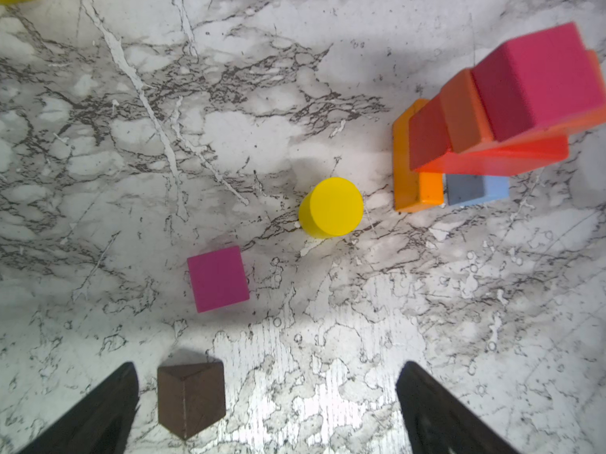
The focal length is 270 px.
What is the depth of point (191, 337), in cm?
16.0
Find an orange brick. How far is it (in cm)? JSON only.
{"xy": [463, 114], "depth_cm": 11.1}
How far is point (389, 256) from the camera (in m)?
0.173
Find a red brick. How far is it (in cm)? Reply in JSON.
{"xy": [500, 162], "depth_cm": 13.1}
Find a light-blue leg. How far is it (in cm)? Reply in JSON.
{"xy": [477, 188], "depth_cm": 15.6}
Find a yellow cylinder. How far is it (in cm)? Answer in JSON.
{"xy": [332, 207], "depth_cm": 14.2}
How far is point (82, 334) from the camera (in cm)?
15.6
